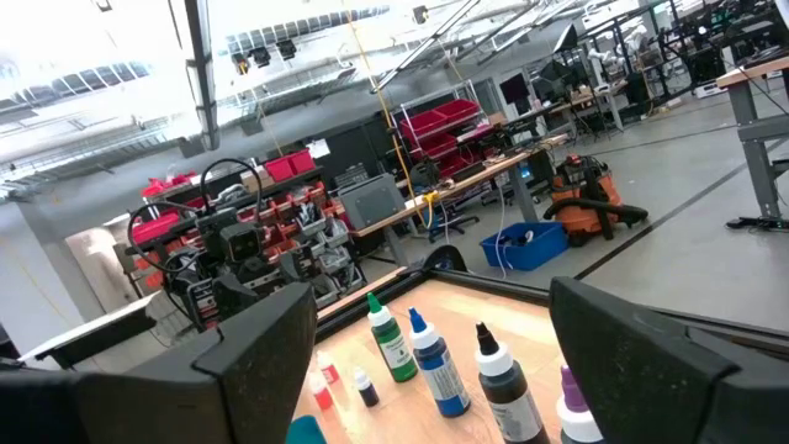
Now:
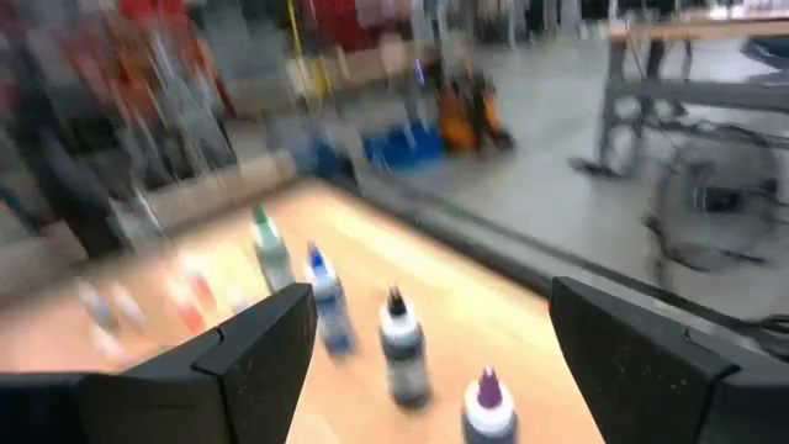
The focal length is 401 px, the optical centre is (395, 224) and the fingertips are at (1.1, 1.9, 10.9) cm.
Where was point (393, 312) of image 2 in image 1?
[485, 350]
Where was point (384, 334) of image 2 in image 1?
[482, 379]
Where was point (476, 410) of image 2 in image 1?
[566, 415]
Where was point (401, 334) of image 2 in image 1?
[494, 372]
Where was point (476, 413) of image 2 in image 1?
[567, 418]
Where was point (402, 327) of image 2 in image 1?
[495, 364]
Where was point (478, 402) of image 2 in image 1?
[566, 406]
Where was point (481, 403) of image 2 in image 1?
[568, 406]
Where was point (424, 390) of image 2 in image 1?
[537, 436]
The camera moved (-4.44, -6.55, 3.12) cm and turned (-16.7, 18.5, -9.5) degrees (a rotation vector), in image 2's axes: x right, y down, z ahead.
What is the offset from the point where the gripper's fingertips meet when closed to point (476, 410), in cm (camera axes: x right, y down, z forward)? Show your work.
Same point in image 1: (566, 415)
Lens distortion: small
With the camera's turn undone = (566, 415) rotated by (16.7, -18.5, 9.5) degrees = (399, 289)
Disparity in y = 289 - 410 = -121 px
Pixels from centre = 289 - 224 = 65 px
Depth = (focal length * move down - pixels from centre * move ahead) / disparity = (401 * (-6.55) - 65 * 3.12) / (-121) = (-2626.55 - 202.8) / (-121) = -2829.35 / (-121) = 23.4 cm
Right of the camera = (x - centre x) * depth / focal length = (476 - 395) * 23.4 / 401 = 4.7 cm
Down from the camera = (y - centre y) * depth / focal length = (410 - 224) * 23.4 / 401 = 10.9 cm
From the fingertips = (right, down, depth) - fingertips = (4.7, 10.9, 23.4) - (1.1, 1.9, 10.9) = (3.6, 9.0, 12.5) cm
Between the fingers? no
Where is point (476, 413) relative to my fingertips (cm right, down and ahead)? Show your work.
Same point in image 1: (567, 418)
Lens distortion: small
With the camera's turn undone = (567, 418) rotated by (16.7, -18.5, 9.5) degrees = (400, 292)
Disparity in y = 292 - 413 = -121 px
Pixels from centre = 292 - 224 = 68 px
Depth = (focal length * move down - pixels from centre * move ahead) / disparity = (401 * (-6.55) - 68 * 3.12) / (-121) = (-2626.55 - 212.16) / (-121) = -2838.71 / (-121) = 23.5 cm
Right of the camera = (x - centre x) * depth / focal length = (476 - 395) * 23.5 / 401 = 4.7 cm
Down from the camera = (y - centre y) * depth / focal length = (413 - 224) * 23.5 / 401 = 11.1 cm
From the fingertips = (right, down, depth) - fingertips = (4.7, 11.1, 23.5) - (1.1, 1.9, 10.9) = (3.6, 9.2, 12.6) cm
Between the fingers? no
